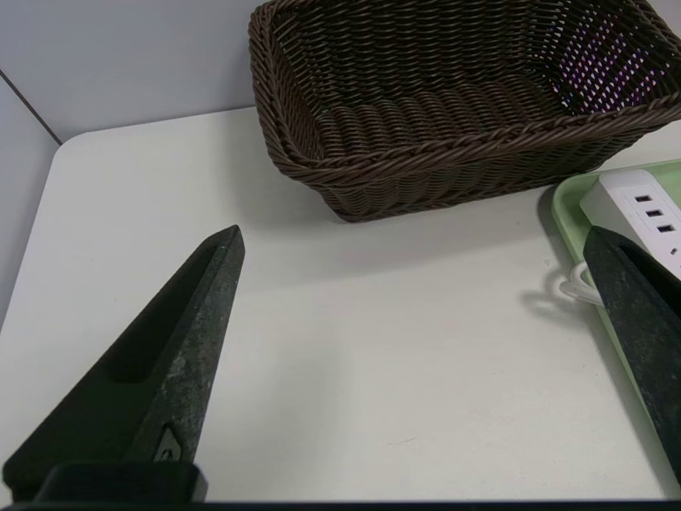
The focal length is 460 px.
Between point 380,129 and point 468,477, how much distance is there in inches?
11.37

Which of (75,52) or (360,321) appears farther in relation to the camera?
(75,52)

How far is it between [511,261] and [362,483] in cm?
18.7

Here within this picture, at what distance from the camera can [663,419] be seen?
0.08 meters

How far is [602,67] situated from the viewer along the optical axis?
36.2cm

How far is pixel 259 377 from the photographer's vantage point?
0.31 metres

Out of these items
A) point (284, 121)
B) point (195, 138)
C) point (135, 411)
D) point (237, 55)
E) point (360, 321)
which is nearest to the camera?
point (135, 411)

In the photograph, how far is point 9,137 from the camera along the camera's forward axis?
1.347 ft

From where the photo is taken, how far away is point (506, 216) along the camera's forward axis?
0.36 meters

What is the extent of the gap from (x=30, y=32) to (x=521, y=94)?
1.391 ft

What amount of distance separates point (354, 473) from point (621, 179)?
27.7cm

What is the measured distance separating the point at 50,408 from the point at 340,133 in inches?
11.96

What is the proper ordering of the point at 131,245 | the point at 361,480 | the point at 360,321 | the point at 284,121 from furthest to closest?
the point at 131,245, the point at 360,321, the point at 284,121, the point at 361,480

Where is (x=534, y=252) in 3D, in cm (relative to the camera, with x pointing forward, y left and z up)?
(33.9, -14.8, 0.2)

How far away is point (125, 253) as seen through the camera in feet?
1.26

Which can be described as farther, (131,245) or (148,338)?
(131,245)

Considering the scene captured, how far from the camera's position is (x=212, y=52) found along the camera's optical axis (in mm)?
417

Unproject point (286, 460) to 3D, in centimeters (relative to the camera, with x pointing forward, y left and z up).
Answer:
(28.2, 3.3, -12.5)

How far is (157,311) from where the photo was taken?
0.09 m

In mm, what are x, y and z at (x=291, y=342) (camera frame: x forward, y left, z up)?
(323, 33, -61)

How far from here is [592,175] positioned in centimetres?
35.5

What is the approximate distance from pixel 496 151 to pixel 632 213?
0.12 m

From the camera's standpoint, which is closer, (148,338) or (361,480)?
(148,338)
